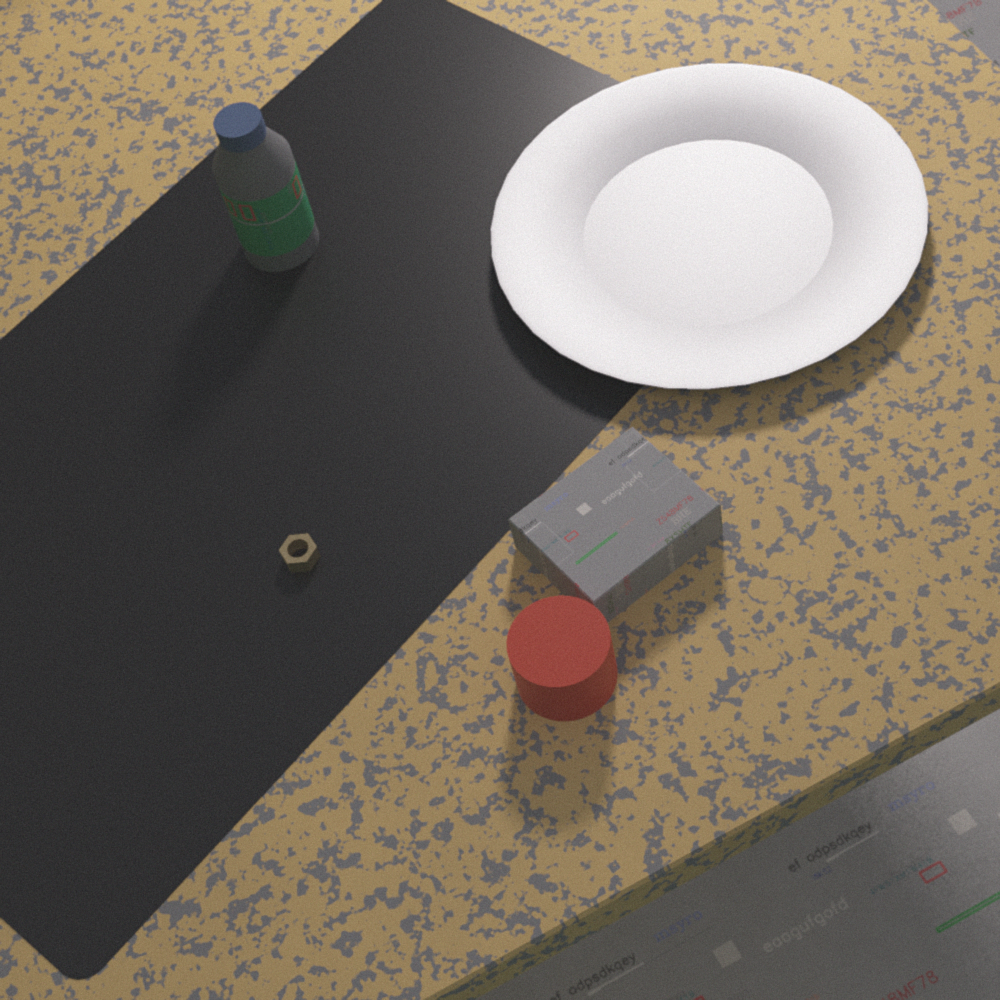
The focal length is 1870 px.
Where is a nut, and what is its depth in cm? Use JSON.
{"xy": [296, 545], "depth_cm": 107.7}
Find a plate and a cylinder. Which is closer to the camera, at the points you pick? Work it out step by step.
Plate: pixel (709, 226), depth ≈ 116.8 cm
Cylinder: pixel (562, 658), depth ≈ 97.1 cm
Comparison: 97.1 < 116.8
Closer: cylinder
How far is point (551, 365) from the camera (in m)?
1.130
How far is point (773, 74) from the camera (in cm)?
121.8
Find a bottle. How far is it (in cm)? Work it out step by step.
Pixel: (262, 190)
Opposite edges: (224, 199), (298, 173)
Size in the image = √((298 - 224)² + (199 - 173)²) = 78 px
Actual size ≈ 4.9 cm
Distance = focal length × actual size / size in the image = 1870 × 4.9 / 78 = 117.5 cm
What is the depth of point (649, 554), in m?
1.009
